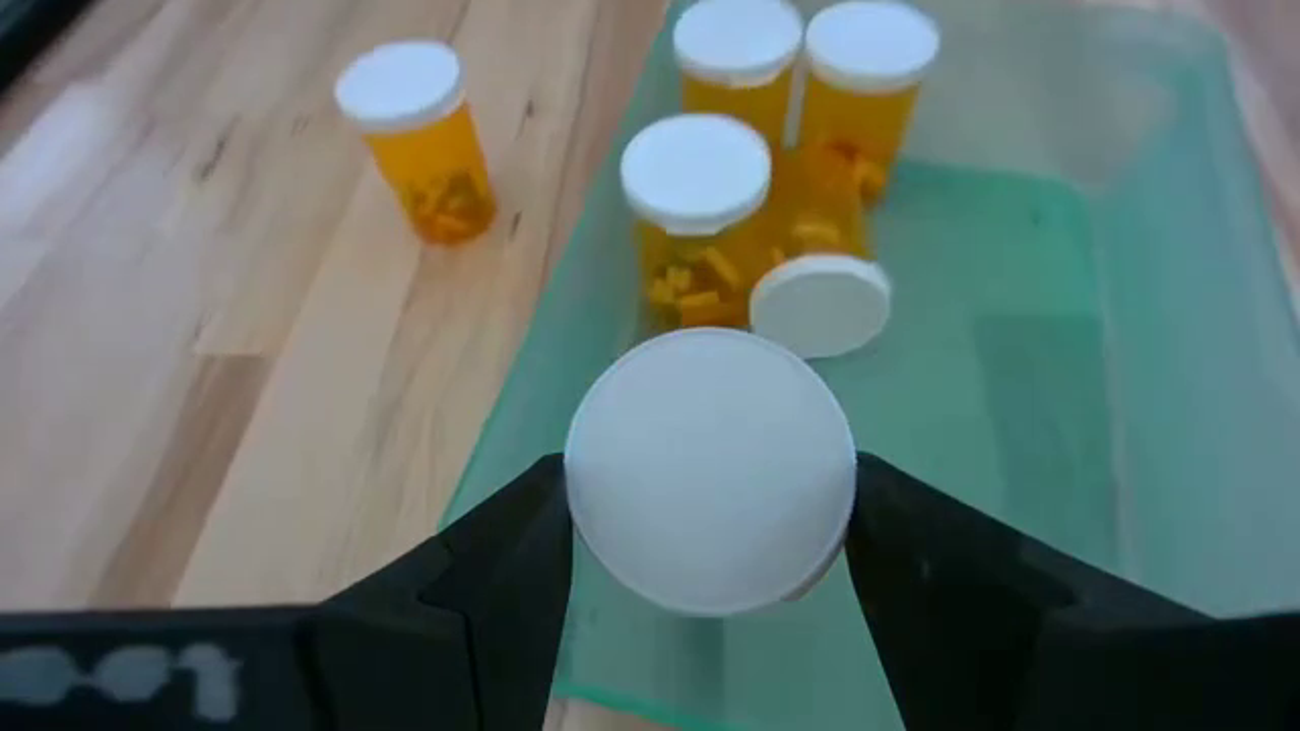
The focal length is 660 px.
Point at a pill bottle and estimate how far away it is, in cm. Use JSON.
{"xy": [399, 90], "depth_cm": 23.1}
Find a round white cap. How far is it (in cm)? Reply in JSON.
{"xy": [819, 301], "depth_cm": 21.0}
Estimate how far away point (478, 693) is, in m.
0.064
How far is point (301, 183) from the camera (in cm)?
30.8
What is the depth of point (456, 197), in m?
0.263
